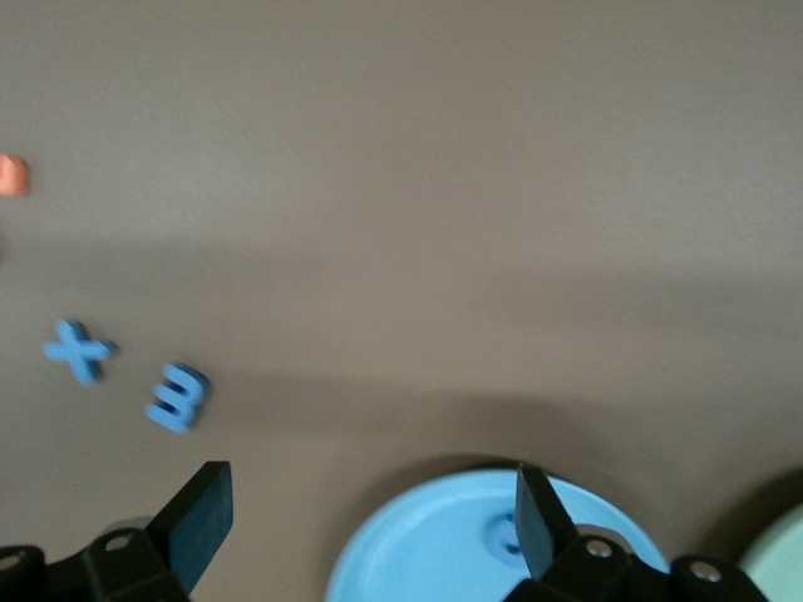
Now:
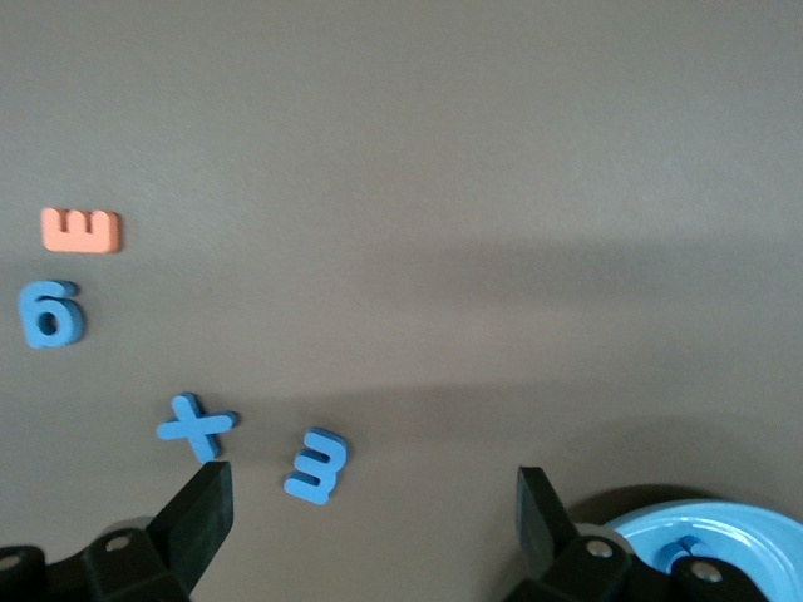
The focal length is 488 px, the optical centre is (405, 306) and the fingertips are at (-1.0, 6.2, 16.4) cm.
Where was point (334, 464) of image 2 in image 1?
[191, 398]
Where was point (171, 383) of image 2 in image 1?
[59, 310]
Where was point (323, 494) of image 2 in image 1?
[179, 423]
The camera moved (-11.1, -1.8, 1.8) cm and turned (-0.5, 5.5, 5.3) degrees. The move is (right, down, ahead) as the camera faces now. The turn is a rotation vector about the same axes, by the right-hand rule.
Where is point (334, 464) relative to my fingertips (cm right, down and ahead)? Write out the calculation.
Same point in image 1: (191, 398)
Lens distortion: small
Corrected for the turn = (191, 398) rotated by (0.5, -5.5, -5.3) degrees = (143, 420)
Parallax in x = 143 - 334 = -191 px
Pixels from centre = 143 - 405 = -262 px
Depth = (focal length · move right - pixels from centre · move ahead) / parallax = (488 · (-11.1) - (-262) · 1.8) / (-191) = (-5416.8 - (-471.6)) / (-191) = -4945.2 / (-191) = 25.9 cm
Right of the camera = (x - centre x) · depth / focal length = (334 - 405) · 25.9 / 488 = -3.8 cm
Down from the camera = (y - centre y) · depth / focal length = (464 - 306) · 25.9 / 488 = 8.4 cm
From the fingertips = (right, down, depth) - fingertips = (-3.8, 8.4, 25.9) - (-1.0, 6.2, 16.4) = (-2.8, 2.2, 9.5) cm
Between the fingers? no
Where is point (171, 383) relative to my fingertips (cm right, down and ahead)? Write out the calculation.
Same point in image 1: (59, 310)
Lens distortion: small
Corrected for the turn = (59, 310) rotated by (0.5, -5.5, -5.3) degrees = (-15, 343)
Parallax in x = -15 - 171 = -186 px
Pixels from centre = -15 - 405 = -420 px
Depth = (focal length · move right - pixels from centre · move ahead) / parallax = (488 · (-11.1) - (-420) · 1.8) / (-186) = (-5416.8 - (-756)) / (-186) = -4660.8 / (-186) = 25.1 cm
Right of the camera = (x - centre x) · depth / focal length = (171 - 405) · 25.1 / 488 = -12.0 cm
Down from the camera = (y - centre y) · depth / focal length = (383 - 306) · 25.1 / 488 = 4.0 cm
From the fingertips = (right, down, depth) - fingertips = (-12.0, 4.0, 25.1) - (-1.0, 6.2, 16.4) = (-11.0, -2.2, 8.7) cm
Between the fingers? no
